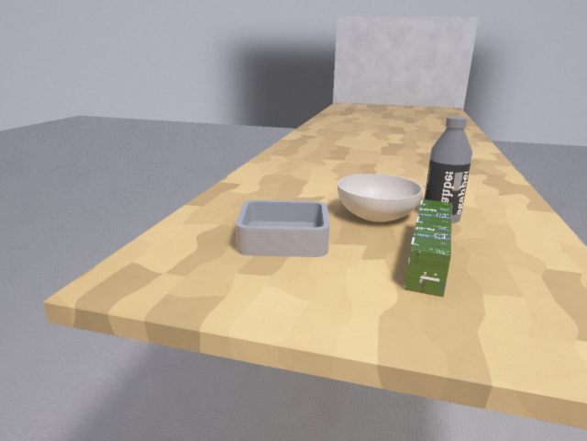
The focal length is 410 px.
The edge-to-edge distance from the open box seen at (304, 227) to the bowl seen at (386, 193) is 0.039 meters.
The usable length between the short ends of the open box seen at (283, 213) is 0.110 meters.
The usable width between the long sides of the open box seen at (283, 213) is 0.094 meters.
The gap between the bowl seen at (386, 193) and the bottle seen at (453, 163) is 0.010 meters.
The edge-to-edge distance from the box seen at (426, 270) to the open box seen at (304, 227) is 0.107 meters.
